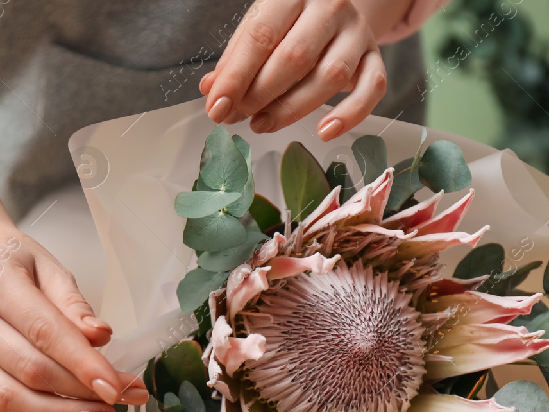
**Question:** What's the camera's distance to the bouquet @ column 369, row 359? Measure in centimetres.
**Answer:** 54.1 cm

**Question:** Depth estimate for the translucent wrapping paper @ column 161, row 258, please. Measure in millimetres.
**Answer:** 600 mm

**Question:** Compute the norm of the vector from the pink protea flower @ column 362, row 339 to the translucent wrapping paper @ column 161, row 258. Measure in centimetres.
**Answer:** 12.8 cm

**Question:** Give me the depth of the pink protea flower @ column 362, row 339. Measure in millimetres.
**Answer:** 538 mm

